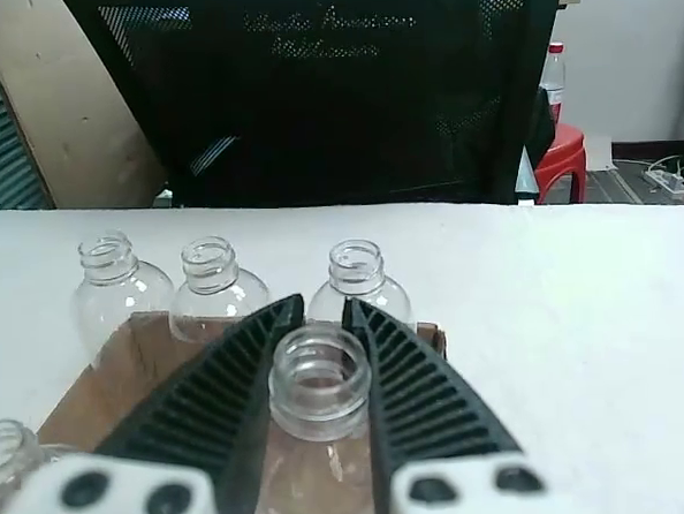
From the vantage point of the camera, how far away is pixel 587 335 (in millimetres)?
318

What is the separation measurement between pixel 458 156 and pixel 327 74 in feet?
0.535

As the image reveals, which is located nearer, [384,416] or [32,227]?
[384,416]

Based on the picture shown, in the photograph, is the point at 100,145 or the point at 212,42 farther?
the point at 100,145

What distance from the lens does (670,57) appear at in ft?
5.590

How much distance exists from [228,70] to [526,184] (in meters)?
0.356

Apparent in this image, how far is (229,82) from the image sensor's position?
0.508m

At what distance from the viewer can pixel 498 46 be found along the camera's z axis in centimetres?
44.5

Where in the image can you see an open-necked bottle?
(319,383)

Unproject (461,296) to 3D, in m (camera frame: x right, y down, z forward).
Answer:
(0.081, 0.027, 0.354)

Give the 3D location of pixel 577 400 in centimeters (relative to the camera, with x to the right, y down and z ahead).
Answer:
(12.6, 7.6, 27.8)

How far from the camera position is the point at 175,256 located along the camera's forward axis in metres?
0.412

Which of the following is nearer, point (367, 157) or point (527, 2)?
point (527, 2)

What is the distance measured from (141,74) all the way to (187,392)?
1.659ft

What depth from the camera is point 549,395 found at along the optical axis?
28.2 centimetres

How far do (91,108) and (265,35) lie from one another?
779 mm

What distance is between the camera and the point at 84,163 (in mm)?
1070

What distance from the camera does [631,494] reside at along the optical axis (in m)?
0.233
